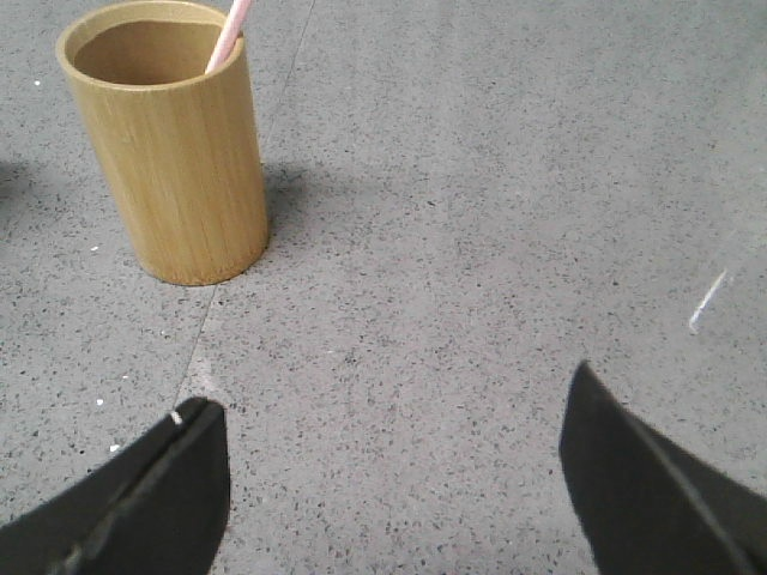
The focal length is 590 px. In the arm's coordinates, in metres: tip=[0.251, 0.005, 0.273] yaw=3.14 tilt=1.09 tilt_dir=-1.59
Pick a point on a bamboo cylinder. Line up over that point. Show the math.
Bamboo cylinder: at (171, 126)
Going straight down, the gripper lands: below the picture
Error right in the picture: about -0.094 m
Error up in the picture: about 0.173 m
Picture right, in the arm's axes = (cos(yaw), sin(yaw)) = (cos(3.14), sin(3.14)) = (-1.000, 0.002)
Picture up, in the arm's axes = (-sin(yaw), cos(yaw)) = (-0.002, -1.000)
Move = error right * picture right + error up * picture up = -0.094 * (-1.000, 0.002) + 0.173 * (-0.002, -1.000) = (0.094, -0.173) m
Target = tip + move = (0.251, 0.005) + (0.094, -0.173) = (0.345, -0.168) m
Distance to move = sqrt(0.094^2 + (-0.173)^2) = 0.197 m
Lined up already (within 0.02 m)? 0.197 >= 0.02, so no
